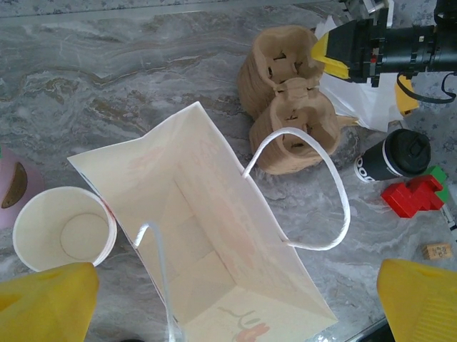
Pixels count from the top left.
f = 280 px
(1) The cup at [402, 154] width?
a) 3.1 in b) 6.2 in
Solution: a)
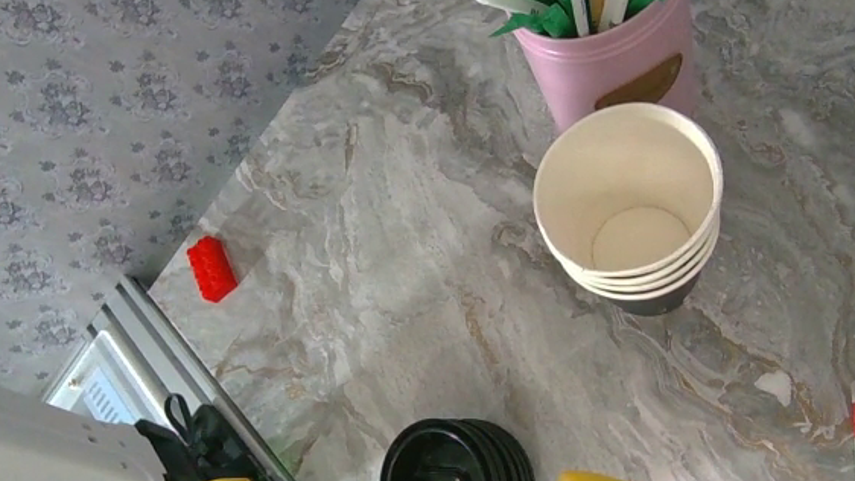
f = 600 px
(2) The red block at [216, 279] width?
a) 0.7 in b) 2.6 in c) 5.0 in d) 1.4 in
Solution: d)
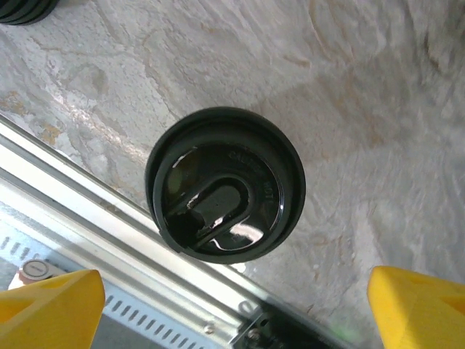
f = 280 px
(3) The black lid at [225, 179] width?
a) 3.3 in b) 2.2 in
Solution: a)
